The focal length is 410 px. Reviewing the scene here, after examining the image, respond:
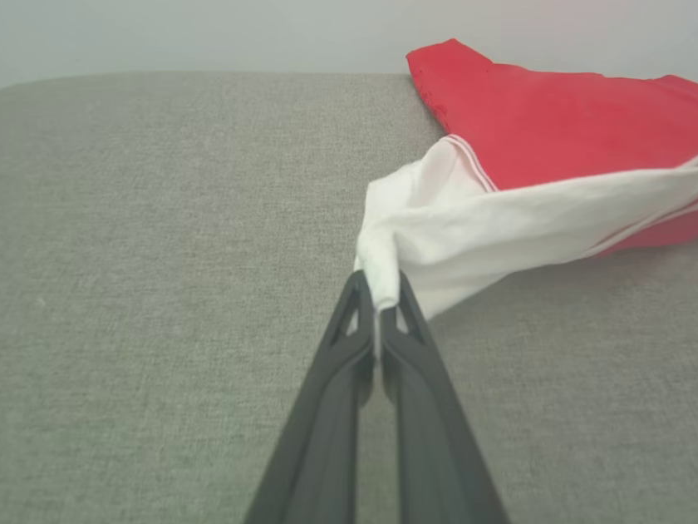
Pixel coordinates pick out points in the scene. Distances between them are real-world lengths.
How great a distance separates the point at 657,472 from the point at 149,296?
9.04 inches

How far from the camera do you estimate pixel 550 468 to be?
0.482 feet

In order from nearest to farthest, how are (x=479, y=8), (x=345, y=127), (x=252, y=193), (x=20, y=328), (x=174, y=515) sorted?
(x=174, y=515)
(x=20, y=328)
(x=252, y=193)
(x=345, y=127)
(x=479, y=8)

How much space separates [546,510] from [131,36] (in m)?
0.633

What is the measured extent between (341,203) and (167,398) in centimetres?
12.9

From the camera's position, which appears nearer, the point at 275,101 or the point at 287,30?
the point at 275,101

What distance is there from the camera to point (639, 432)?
15.2cm

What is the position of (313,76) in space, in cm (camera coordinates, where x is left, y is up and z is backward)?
(3.1, 16.4, -35.7)

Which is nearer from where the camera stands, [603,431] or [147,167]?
[603,431]

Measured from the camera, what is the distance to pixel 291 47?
526 mm

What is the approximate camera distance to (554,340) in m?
0.177

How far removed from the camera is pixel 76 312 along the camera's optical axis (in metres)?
0.196

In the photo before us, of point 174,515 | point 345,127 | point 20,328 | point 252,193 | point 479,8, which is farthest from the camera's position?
point 479,8

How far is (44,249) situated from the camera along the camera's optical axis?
0.223 m

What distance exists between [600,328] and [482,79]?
0.817 ft

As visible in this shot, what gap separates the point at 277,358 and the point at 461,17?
0.502 m

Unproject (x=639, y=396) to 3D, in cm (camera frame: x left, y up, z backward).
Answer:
(-12.3, -5.8, -16.0)

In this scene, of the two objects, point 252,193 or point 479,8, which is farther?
point 479,8

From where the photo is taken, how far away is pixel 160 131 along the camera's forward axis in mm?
295

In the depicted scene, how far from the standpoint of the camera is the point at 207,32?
0.514 meters

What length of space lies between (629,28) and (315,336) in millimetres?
610

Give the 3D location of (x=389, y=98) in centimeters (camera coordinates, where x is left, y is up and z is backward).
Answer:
(-3.2, 13.3, -32.4)

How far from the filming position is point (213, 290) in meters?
0.200
